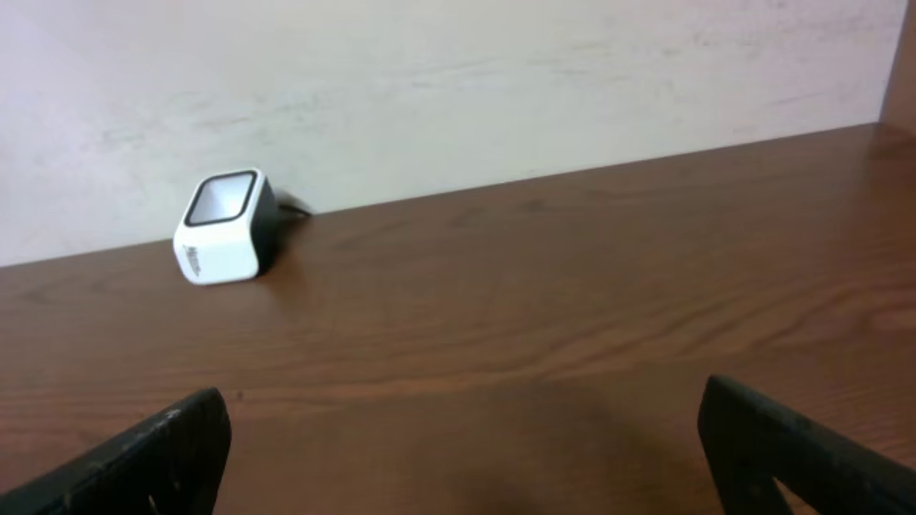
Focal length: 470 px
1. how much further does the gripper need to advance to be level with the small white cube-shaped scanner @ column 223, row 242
363 mm.
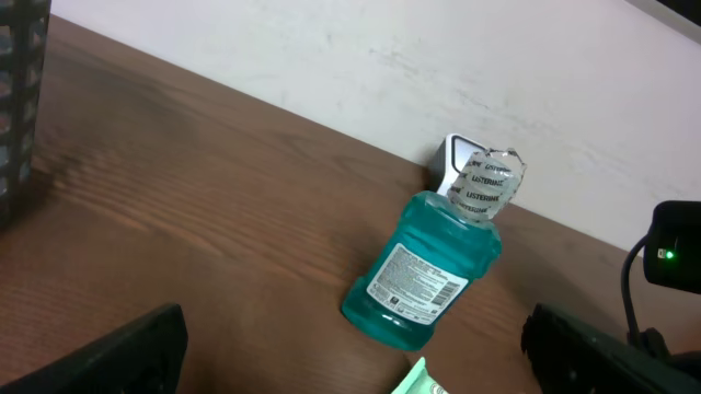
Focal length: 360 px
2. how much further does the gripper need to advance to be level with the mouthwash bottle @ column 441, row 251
132 mm.
